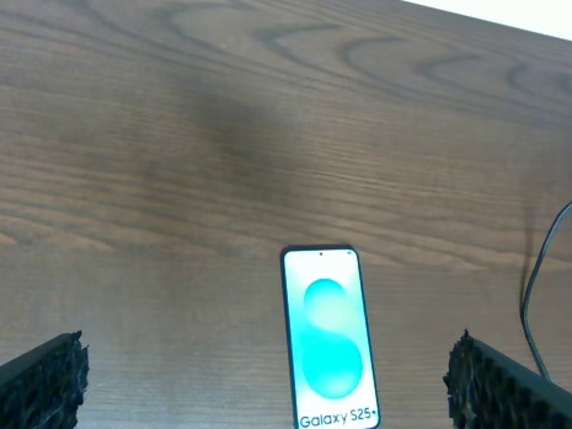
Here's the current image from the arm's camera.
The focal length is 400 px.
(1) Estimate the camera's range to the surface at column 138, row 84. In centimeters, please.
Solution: 37.9 cm
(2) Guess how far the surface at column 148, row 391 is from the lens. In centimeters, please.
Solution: 30.4 cm
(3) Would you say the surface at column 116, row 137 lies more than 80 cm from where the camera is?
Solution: no
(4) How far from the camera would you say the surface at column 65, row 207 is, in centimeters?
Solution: 32.6 cm
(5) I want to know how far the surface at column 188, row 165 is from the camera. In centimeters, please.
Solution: 37.0 cm
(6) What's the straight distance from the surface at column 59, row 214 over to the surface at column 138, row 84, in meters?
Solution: 0.145 m
